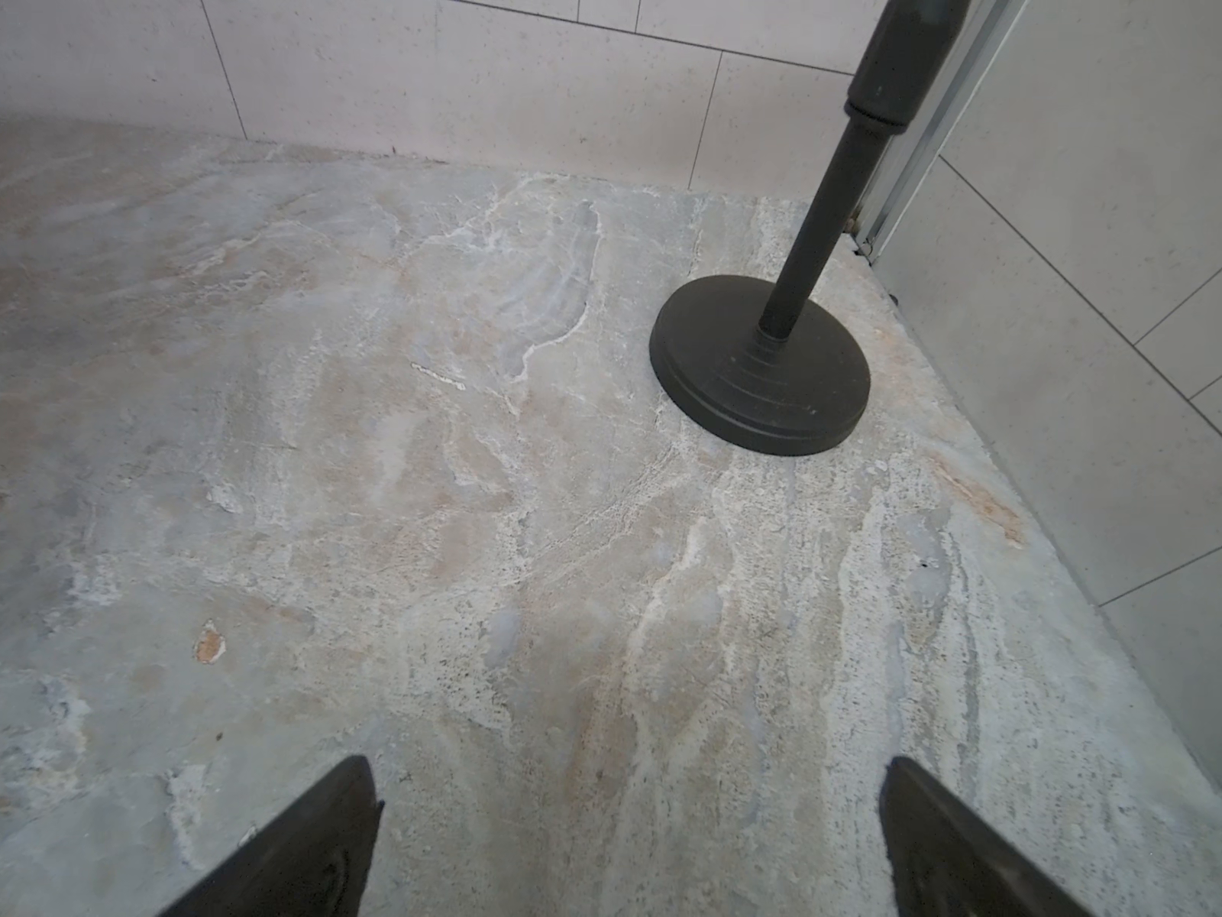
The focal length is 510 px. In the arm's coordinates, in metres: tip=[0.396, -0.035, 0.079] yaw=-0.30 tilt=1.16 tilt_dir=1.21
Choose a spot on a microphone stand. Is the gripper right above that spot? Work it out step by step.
Microphone stand: at (761, 373)
Where the gripper would land: (584, 838)
Error right in the image ≈ 0.072 m
Error up in the image ≈ 0.172 m
Image right, in the arm's axes = (cos(yaw), sin(yaw)) = (cos(-0.30), sin(-0.30)) = (0.955, -0.296)
Image up, in the arm's axes = (-sin(yaw), cos(yaw)) = (0.296, 0.955)
Move = error right × image right + error up × image up = 0.072 × (0.955, -0.296) + 0.172 × (0.296, 0.955) = (0.120, 0.143) m
Goal = tip + move = (0.396, -0.035) + (0.120, 0.143) = (0.516, 0.108) m
Length of the move = √(0.120² + 0.143²) = 0.187 m
Lined up (within 0.02 m)? 0.187 ≥ 0.02, so no
